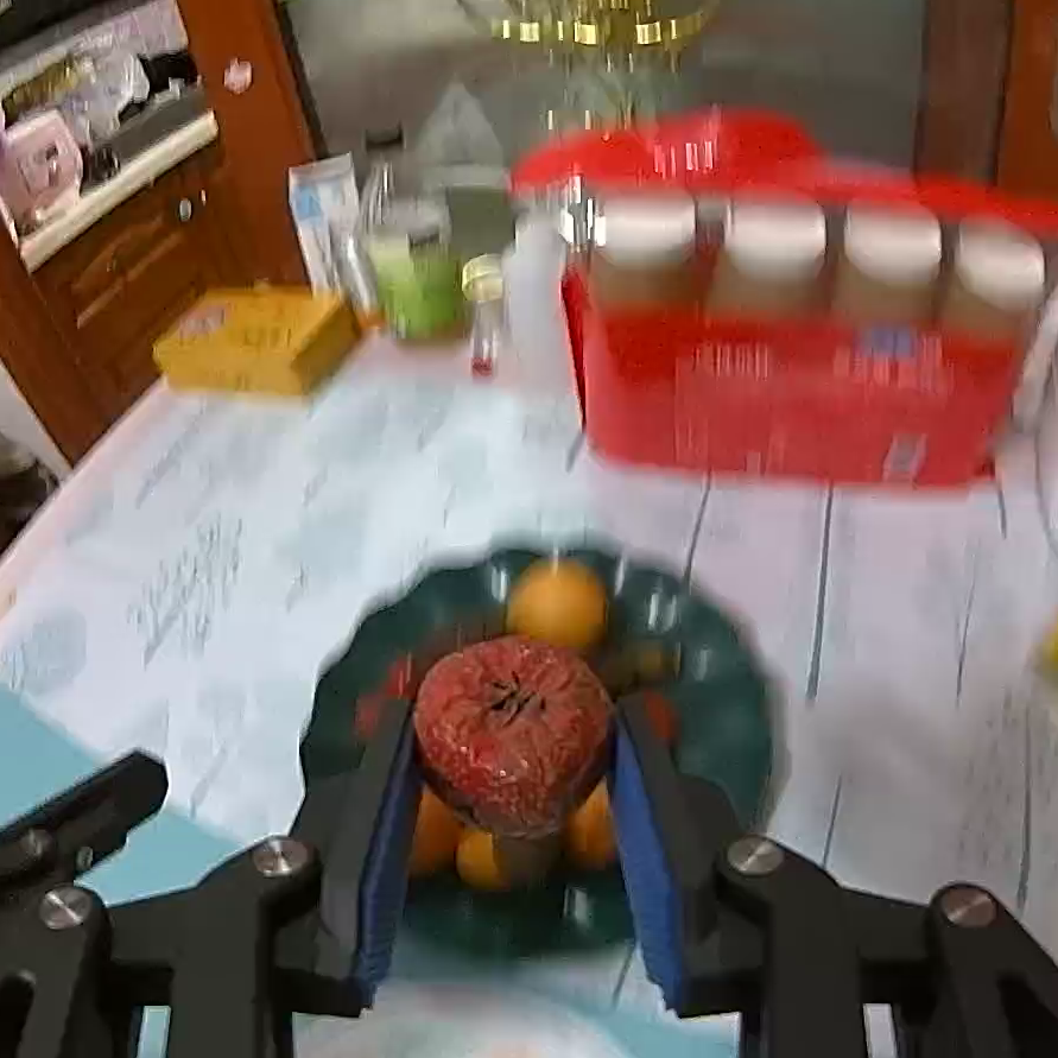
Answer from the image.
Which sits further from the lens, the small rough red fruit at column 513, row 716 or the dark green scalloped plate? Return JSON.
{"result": "dark green scalloped plate"}

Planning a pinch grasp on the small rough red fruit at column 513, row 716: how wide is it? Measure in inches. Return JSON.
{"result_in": 1.2}

